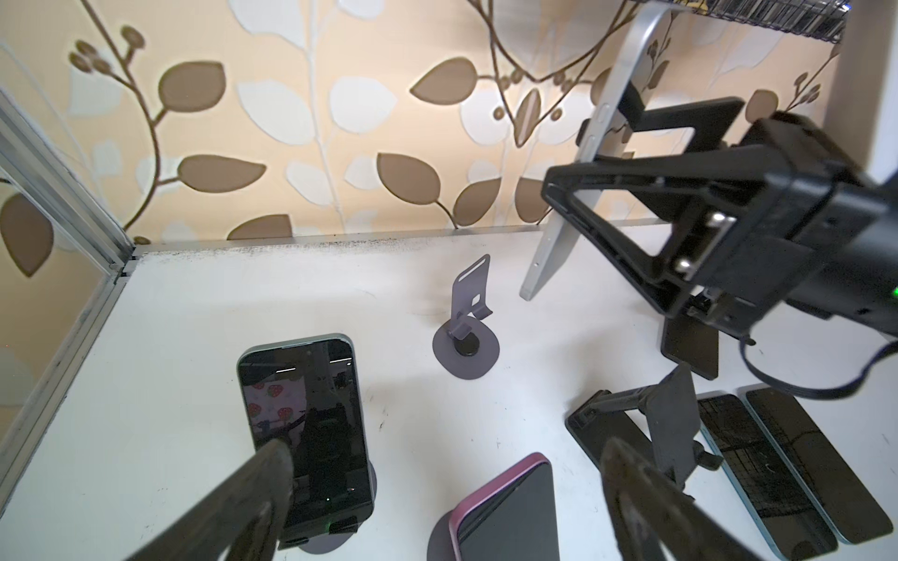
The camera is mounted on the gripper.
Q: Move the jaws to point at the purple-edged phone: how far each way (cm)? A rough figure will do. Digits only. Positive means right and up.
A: [3, -12]
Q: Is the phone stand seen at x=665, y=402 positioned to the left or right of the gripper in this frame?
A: right
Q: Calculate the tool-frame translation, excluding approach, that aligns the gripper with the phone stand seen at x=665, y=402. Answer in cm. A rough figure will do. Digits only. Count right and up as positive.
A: [19, -12]
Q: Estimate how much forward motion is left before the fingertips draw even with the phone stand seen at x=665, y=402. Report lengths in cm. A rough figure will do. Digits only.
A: 13
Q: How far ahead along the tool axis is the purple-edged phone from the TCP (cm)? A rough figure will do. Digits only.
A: 4
